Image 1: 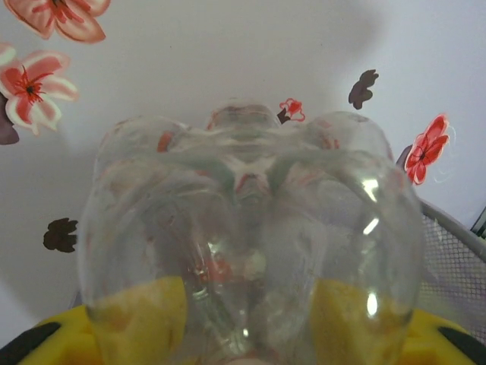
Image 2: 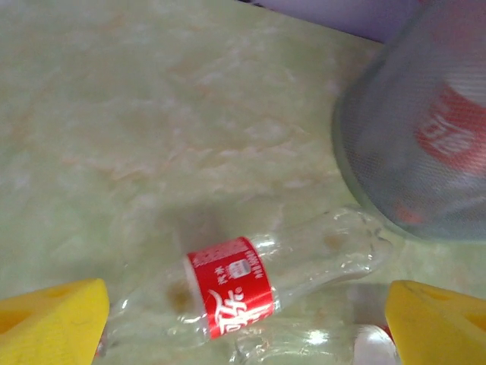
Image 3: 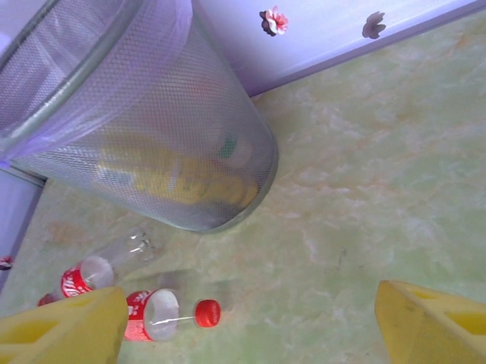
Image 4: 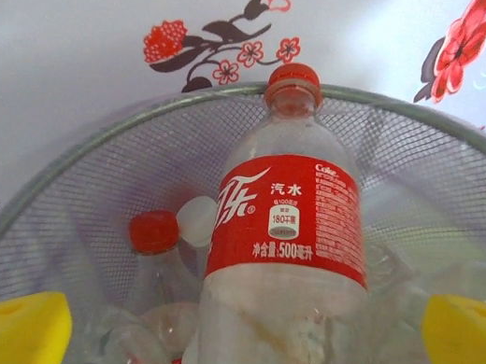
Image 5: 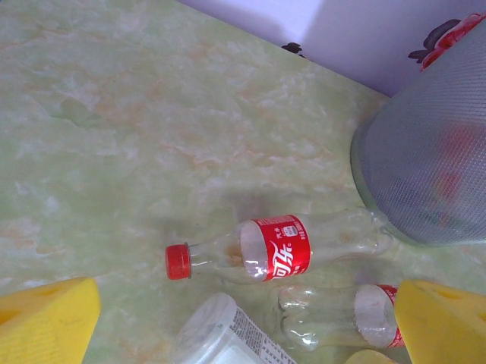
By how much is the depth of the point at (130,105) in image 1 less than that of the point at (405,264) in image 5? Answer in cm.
15.5
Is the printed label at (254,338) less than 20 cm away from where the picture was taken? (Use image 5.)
No
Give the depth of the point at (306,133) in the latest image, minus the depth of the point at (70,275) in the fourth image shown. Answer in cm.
21.0
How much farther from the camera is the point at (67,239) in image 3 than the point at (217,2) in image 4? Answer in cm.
38.0
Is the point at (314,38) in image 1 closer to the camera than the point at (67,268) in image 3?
Yes
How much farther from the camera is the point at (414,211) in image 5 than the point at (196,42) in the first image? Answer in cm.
11.4
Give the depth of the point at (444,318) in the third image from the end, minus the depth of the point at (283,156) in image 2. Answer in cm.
-23.3
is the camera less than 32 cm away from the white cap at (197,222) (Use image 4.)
Yes
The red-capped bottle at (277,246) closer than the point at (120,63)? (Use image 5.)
Yes
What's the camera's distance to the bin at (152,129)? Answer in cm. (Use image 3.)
24.8
